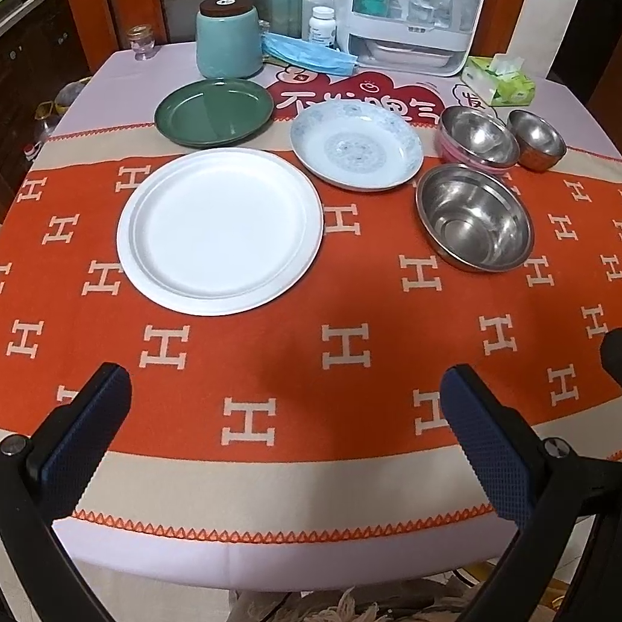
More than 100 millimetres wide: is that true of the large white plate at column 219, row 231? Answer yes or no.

Yes

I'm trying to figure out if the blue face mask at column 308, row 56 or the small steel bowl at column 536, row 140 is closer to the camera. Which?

small steel bowl

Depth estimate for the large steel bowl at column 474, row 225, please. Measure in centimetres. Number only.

42

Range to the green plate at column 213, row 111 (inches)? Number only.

21

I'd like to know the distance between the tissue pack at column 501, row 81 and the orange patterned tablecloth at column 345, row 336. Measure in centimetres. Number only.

56

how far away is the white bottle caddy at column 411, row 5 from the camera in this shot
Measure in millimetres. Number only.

522

